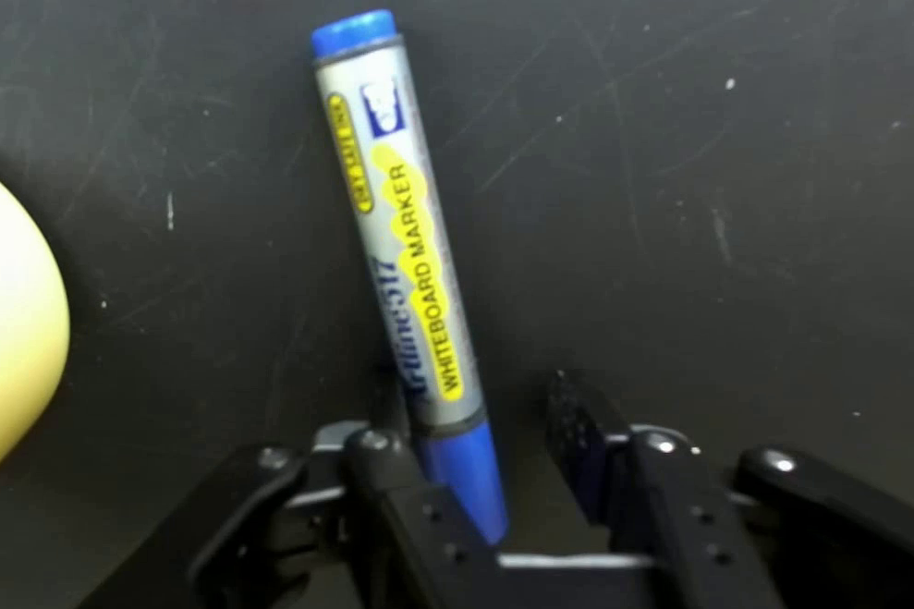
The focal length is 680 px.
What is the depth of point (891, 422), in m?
0.175
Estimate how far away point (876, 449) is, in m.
0.178
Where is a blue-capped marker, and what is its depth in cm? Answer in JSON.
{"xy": [409, 249], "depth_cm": 14.0}
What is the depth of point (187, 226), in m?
0.161
